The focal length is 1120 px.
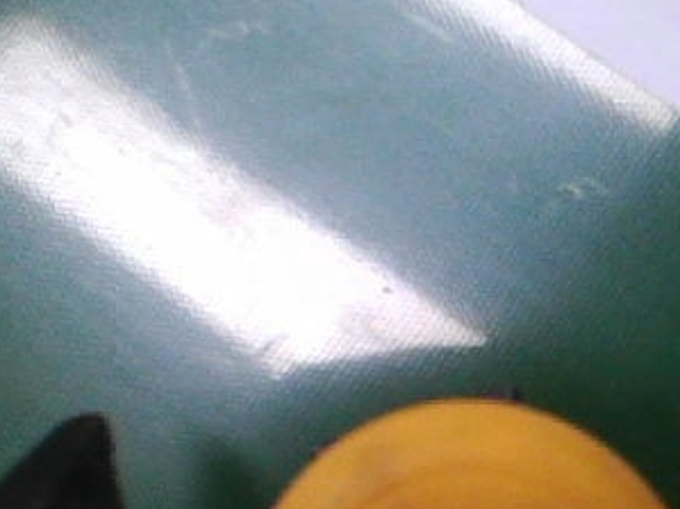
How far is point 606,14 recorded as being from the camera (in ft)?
0.79

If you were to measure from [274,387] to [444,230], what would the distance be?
34mm

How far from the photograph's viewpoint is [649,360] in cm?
16.1

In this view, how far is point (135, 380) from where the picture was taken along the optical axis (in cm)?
16.5

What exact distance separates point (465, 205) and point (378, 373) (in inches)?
1.09

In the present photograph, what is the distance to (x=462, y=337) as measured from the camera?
6.42 inches

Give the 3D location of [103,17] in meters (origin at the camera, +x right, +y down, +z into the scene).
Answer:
(-0.036, -0.037, 0.173)

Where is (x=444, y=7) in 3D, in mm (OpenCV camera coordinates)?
(16, -38, 170)

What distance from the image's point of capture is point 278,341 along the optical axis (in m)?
0.17

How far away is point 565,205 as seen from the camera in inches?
6.48

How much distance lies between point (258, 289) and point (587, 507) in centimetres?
7.1

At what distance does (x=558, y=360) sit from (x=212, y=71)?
6.7cm

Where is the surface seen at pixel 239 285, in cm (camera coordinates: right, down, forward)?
(-1.5, 0.4, 16.6)

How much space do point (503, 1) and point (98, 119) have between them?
0.211 ft

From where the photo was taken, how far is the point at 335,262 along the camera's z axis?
166 millimetres

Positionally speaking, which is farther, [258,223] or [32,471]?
[258,223]

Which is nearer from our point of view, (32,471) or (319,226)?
(32,471)

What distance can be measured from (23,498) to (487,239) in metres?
0.09

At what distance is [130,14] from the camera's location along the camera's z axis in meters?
0.17

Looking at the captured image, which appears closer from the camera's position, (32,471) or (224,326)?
(32,471)

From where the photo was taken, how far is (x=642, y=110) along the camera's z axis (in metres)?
0.17
